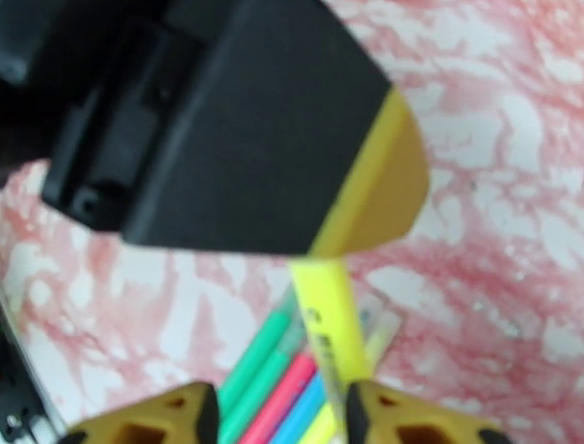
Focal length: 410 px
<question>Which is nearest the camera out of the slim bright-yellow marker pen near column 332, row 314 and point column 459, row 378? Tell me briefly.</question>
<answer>The slim bright-yellow marker pen near column 332, row 314 is the nearer one.</answer>
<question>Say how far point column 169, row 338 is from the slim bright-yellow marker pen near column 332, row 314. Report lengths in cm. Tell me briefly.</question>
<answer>~21.0 cm</answer>
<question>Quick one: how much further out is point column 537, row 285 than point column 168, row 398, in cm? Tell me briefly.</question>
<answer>15.0 cm more distance.</answer>
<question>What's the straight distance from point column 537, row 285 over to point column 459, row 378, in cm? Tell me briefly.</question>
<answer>Somewhere around 8.1 cm.</answer>
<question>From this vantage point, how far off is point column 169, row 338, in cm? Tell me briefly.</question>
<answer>It's about 27.2 cm away.</answer>
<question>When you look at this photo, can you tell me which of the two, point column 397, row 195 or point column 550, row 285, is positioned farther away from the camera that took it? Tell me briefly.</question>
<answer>I'd go with point column 550, row 285.</answer>
